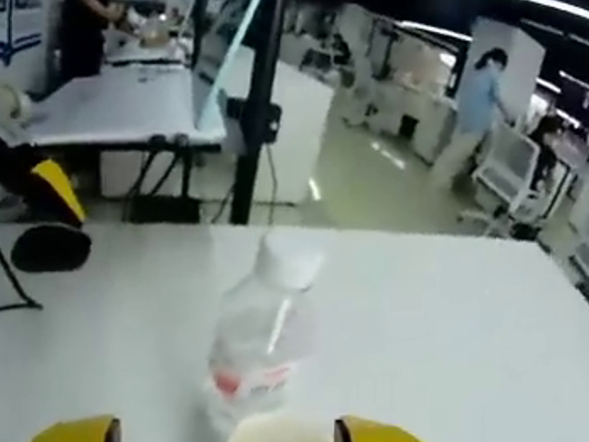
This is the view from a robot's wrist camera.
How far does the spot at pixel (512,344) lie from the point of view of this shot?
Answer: 43.0 cm.
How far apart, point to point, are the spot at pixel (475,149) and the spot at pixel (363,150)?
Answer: 117.0 cm.
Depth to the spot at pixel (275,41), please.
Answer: 46.8 cm.
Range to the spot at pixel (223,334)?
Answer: 19.6 cm.
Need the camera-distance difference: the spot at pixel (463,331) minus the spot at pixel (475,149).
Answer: -258.3 cm.
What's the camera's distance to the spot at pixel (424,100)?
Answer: 405.2 cm.
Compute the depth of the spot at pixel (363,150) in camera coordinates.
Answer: 364.5 cm.
